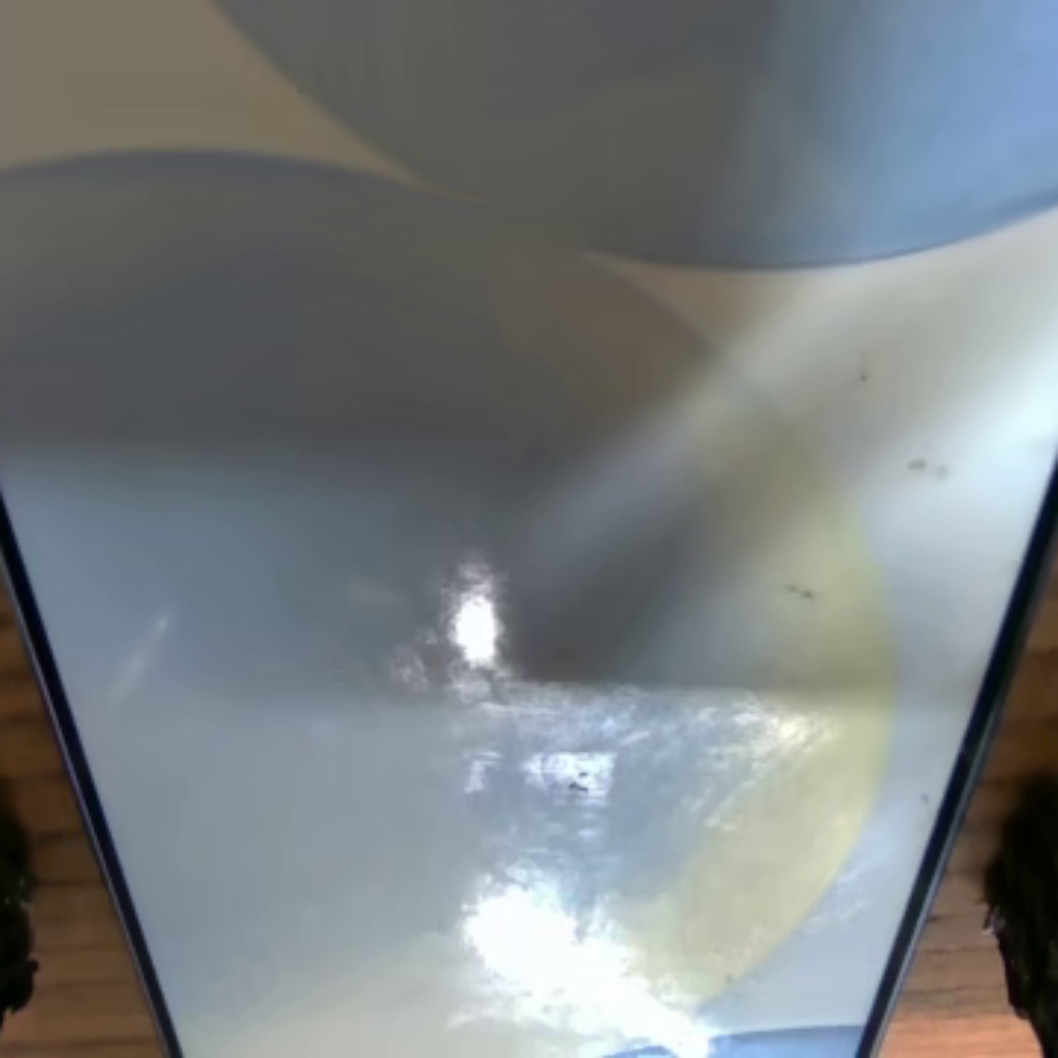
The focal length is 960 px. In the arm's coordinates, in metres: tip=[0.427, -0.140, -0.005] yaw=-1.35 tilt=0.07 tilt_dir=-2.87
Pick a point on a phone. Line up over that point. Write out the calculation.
Phone: pixel (527, 336)
Going straight down, the gripper lands at: (478, 868)
Gap right in the image ~ 0.002 m
Gap up in the image ~ 0.056 m
Image right, in the arm's axes = (cos(yaw), sin(yaw)) = (cos(-1.35), sin(-1.35)) = (0.219, -0.976)
Image up, in the arm's axes = (-sin(yaw), cos(yaw)) = (0.976, 0.219)
Move = gap right * image right + gap up * image up = 0.002 * (0.219, -0.976) + 0.056 * (0.976, 0.219) = (0.055, 0.010) m
Goal = tip + move = (0.427, -0.140) + (0.055, 0.010) = (0.482, -0.130) m
Distance to move = sqrt(0.055**2 + 0.010**2) = 0.056 m
Lined up already (within 0.02 m)? 0.056 >= 0.02, so no
